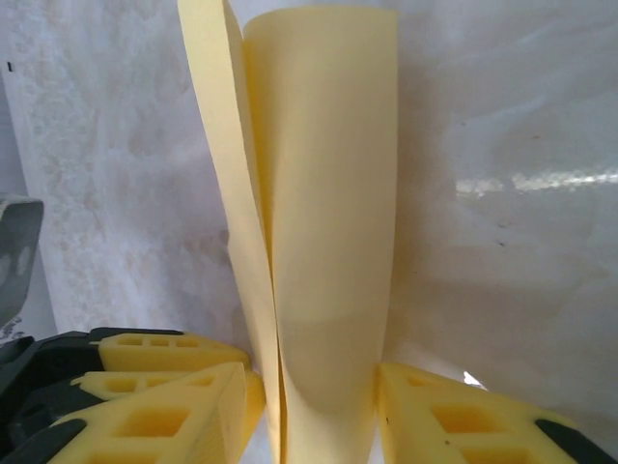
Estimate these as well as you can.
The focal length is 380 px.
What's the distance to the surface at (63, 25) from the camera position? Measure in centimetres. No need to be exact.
27 centimetres
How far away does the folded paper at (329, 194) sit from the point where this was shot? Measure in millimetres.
86 millimetres
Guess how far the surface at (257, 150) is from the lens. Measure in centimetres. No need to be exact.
9 centimetres
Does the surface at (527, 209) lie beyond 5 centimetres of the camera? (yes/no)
Yes
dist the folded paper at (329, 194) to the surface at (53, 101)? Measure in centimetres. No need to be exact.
35 centimetres
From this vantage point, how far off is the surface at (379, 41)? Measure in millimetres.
80 millimetres
